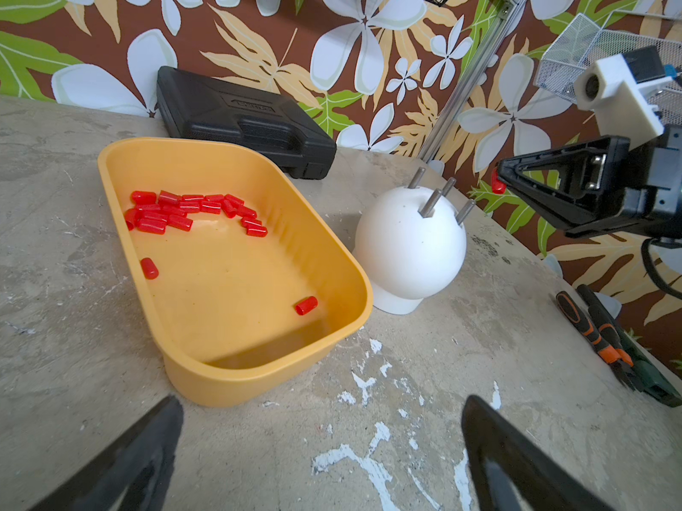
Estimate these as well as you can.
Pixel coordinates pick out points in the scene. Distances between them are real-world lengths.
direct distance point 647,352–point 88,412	30.8 inches
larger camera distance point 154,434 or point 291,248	Point 291,248
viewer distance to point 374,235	11.6 inches
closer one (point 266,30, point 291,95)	Point 266,30
